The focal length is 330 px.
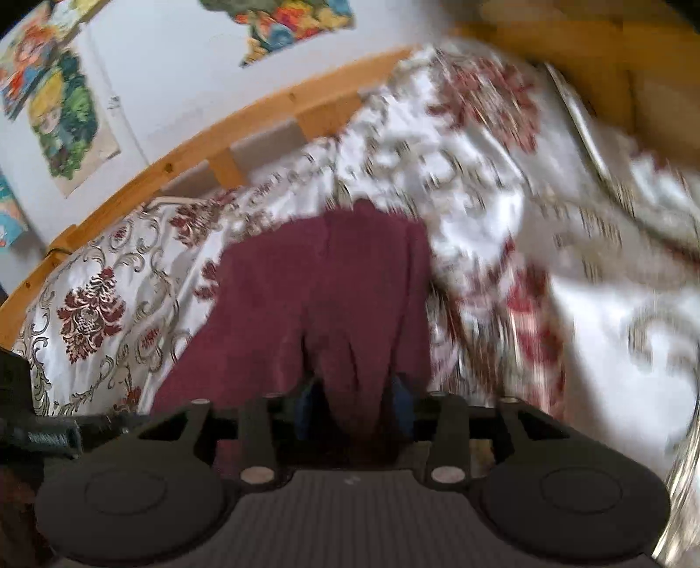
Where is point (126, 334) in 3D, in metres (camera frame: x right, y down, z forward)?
(-0.345, 0.048, 0.401)

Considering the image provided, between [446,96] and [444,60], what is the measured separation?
75 mm

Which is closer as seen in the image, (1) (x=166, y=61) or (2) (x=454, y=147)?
(2) (x=454, y=147)

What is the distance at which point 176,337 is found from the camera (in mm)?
333

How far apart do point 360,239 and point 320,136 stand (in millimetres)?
390

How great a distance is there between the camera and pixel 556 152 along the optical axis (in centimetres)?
24.1

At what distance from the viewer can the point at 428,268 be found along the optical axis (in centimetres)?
22.0

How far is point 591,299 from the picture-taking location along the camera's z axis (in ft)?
0.380

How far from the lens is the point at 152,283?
46.0cm

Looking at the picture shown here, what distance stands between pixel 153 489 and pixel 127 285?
55.7cm

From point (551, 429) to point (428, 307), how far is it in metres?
0.158

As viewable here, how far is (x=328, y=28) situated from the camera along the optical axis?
0.433 meters

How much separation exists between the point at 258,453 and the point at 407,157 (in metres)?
0.324

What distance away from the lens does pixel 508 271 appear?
154 millimetres

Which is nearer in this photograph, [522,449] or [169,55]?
[522,449]

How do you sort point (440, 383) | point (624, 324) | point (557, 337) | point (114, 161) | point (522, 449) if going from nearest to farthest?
point (522, 449) < point (624, 324) < point (557, 337) < point (440, 383) < point (114, 161)

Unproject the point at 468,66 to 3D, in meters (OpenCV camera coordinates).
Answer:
(0.135, -0.281, 0.291)

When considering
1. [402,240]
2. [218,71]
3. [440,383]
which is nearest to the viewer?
[440,383]

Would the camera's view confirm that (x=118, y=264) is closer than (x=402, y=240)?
No

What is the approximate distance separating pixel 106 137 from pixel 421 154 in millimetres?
699

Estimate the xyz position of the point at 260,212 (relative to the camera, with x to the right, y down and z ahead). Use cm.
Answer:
(-13.3, -12.9, 43.3)

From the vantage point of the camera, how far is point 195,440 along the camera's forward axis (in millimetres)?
65

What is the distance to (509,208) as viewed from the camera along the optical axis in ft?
0.704
